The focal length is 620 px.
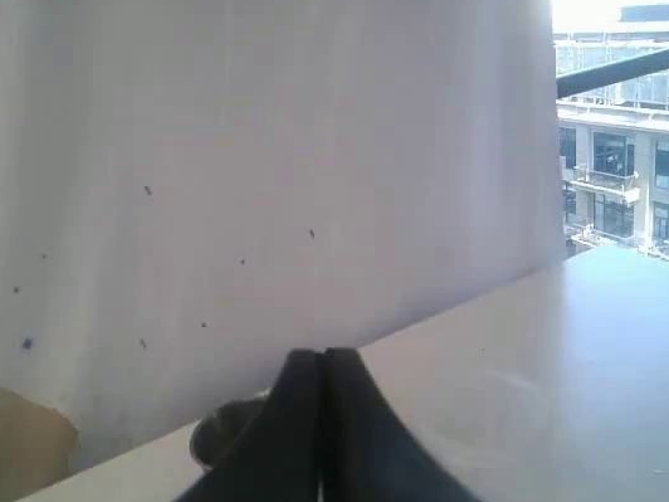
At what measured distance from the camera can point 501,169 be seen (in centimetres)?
90.6

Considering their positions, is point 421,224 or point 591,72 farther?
point 591,72

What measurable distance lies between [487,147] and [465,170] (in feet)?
0.15

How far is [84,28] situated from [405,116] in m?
0.40

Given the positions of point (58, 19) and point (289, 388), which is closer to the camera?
point (289, 388)

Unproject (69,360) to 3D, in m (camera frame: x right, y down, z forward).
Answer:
(-0.296, 0.122, 0.695)

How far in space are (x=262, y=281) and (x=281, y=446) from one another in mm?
704

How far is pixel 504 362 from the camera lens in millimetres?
757

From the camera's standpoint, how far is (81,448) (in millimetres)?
733

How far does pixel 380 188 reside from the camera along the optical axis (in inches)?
32.30

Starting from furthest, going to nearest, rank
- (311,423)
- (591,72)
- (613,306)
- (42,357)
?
1. (591,72)
2. (613,306)
3. (42,357)
4. (311,423)

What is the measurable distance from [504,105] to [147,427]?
0.64 meters

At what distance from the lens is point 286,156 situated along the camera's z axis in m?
0.74

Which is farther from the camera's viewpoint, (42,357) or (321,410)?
(42,357)

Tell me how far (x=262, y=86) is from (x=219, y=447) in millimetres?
394

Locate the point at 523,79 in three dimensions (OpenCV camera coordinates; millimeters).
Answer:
(266, -241, 873)

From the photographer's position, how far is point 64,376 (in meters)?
0.70

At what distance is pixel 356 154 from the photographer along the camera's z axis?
0.79m

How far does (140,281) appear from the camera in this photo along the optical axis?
70.4 cm

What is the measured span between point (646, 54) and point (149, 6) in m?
1.39

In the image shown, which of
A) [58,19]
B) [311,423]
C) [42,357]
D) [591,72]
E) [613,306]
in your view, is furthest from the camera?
[591,72]

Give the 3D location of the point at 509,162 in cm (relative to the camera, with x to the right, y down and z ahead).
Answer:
(25.5, -12.9, 90.9)

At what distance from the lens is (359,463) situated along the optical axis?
0.08 m
